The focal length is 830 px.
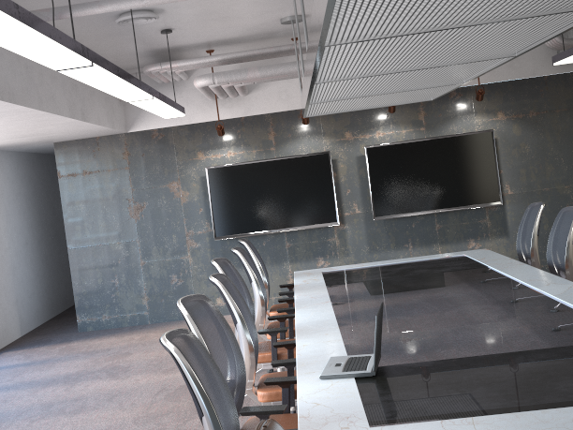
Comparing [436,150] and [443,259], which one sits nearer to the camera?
[443,259]

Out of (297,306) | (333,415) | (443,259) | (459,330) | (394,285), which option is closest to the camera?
(333,415)

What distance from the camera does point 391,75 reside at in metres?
5.84

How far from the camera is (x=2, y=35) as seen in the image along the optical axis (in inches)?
132

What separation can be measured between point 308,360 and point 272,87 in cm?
681

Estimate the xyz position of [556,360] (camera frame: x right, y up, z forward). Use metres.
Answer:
(1.20, -0.65, 3.82)

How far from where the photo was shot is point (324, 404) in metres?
3.51

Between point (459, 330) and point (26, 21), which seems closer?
point (26, 21)

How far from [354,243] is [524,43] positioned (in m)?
5.96

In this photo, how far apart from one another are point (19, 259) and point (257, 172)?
3644 mm

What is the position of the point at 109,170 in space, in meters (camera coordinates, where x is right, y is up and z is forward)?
(-2.34, 0.58, 10.79)

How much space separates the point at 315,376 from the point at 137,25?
16.4ft

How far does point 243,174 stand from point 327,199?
3.64 feet

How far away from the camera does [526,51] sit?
528 centimetres

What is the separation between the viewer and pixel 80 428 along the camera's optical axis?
6289 mm

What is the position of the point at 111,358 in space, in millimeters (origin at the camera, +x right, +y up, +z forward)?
(-1886, -1548, 8882)

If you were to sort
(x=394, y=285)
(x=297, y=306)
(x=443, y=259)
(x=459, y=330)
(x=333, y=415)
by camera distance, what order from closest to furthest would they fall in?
(x=333, y=415)
(x=459, y=330)
(x=297, y=306)
(x=394, y=285)
(x=443, y=259)

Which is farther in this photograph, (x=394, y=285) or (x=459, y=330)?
(x=394, y=285)

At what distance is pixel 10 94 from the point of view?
6.24 metres

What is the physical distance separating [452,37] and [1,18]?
92.0 inches

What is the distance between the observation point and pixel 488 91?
10.7 metres

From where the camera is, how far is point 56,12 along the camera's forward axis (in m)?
6.12

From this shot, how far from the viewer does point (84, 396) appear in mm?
7292
